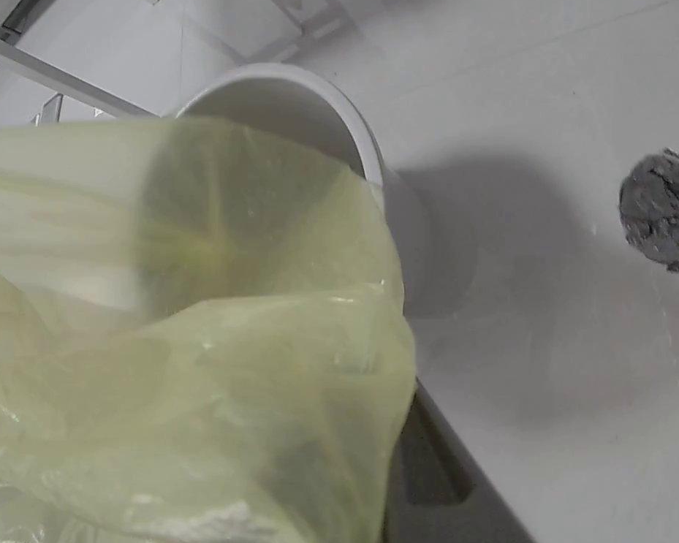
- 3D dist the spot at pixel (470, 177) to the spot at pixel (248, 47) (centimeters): 43.1
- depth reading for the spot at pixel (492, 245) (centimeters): 39.2
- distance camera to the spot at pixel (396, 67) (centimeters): 43.7
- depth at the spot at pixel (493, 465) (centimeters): 39.4
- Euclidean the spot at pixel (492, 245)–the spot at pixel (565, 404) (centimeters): 18.7
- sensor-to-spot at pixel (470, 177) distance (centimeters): 40.1
